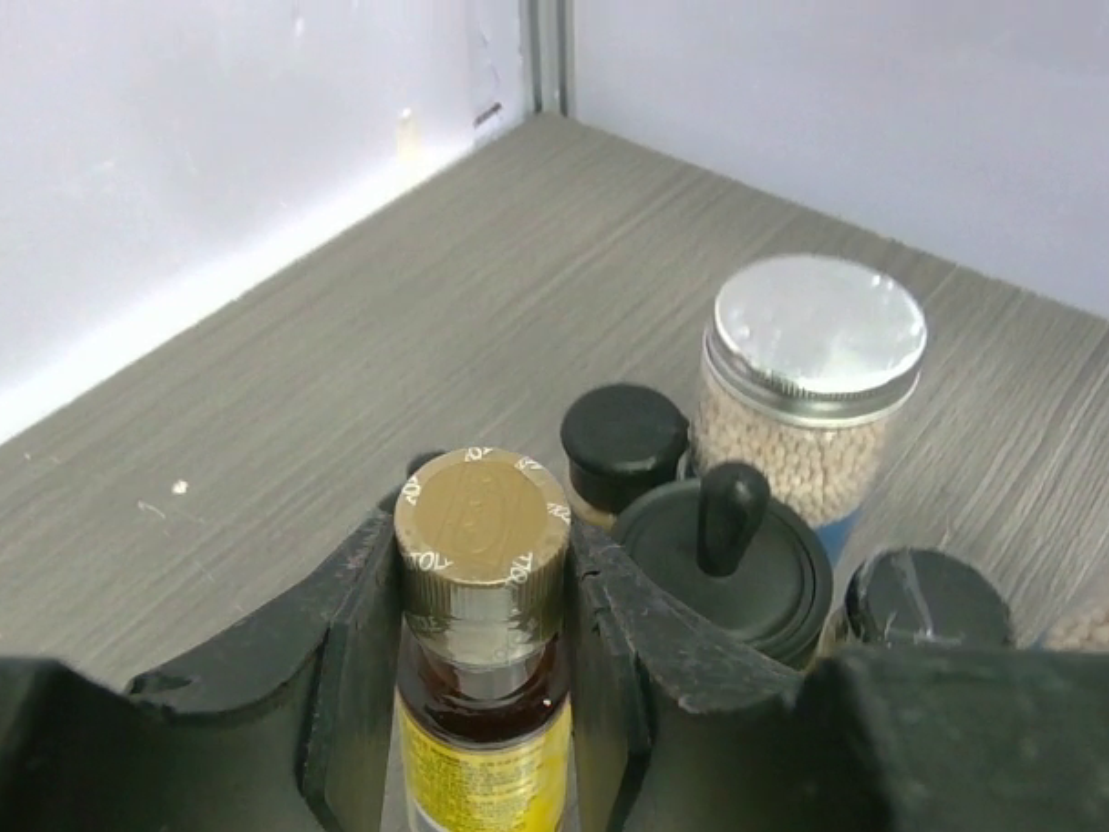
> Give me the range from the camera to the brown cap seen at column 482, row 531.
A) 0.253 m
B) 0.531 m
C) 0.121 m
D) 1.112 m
C
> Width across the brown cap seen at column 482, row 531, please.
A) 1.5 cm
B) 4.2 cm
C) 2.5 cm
C
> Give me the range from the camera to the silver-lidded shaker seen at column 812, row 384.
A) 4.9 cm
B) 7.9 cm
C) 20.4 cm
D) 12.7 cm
C
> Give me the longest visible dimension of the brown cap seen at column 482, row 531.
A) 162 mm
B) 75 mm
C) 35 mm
C
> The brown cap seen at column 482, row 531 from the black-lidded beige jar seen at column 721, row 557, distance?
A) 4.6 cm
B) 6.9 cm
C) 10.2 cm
C
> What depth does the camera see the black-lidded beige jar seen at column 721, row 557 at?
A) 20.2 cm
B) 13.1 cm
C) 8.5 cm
A
